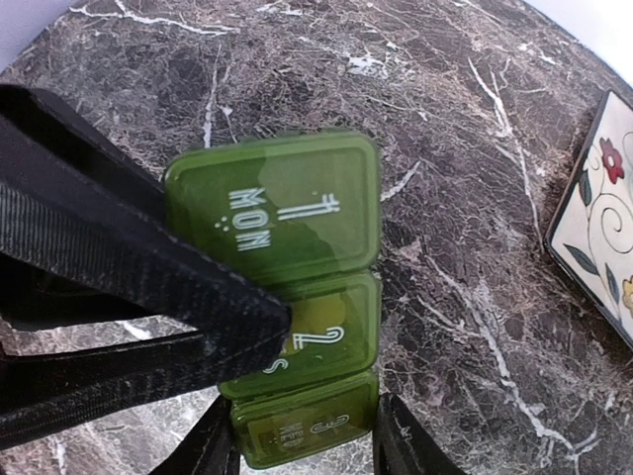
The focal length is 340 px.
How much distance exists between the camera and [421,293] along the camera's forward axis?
0.191 m

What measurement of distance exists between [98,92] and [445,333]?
1.107ft

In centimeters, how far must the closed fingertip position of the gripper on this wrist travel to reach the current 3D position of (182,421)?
12.6

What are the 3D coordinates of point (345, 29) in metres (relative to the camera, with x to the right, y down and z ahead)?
(0.033, -0.179, 0.252)

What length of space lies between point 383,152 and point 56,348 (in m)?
0.269

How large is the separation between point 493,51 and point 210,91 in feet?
0.816

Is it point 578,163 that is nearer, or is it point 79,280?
point 79,280

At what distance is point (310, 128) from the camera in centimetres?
22.5

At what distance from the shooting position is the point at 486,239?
0.198 meters

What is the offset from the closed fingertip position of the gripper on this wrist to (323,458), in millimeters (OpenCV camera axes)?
(9, 75, 74)

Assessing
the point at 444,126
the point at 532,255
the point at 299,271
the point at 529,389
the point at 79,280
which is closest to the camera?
the point at 79,280

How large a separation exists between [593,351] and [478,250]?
0.122 m

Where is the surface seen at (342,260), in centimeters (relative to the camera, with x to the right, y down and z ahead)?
(0.7, 0.5, 7.0)

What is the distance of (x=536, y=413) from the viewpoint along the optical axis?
165 millimetres

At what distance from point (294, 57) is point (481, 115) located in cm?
15.3

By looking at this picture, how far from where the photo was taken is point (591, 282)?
16.9 cm

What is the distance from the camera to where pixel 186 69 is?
24.7cm

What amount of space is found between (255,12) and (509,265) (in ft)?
0.977

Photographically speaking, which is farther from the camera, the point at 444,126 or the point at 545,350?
the point at 444,126

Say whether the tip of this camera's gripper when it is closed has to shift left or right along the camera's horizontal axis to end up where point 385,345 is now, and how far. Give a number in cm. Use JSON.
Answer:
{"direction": "right", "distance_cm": 4.4}

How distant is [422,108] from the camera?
0.226 meters

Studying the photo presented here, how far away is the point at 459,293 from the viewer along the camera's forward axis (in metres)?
0.190

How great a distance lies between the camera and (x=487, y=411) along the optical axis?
0.554ft

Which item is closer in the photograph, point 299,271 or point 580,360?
point 299,271

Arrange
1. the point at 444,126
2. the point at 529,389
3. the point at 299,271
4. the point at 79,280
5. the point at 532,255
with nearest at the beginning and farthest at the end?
the point at 79,280 < the point at 299,271 < the point at 529,389 < the point at 532,255 < the point at 444,126

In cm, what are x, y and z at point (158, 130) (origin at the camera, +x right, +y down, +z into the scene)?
(-11.3, -8.2, 23.1)

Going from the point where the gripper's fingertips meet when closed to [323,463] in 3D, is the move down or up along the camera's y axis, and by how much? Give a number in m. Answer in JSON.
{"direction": "down", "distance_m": 0.078}
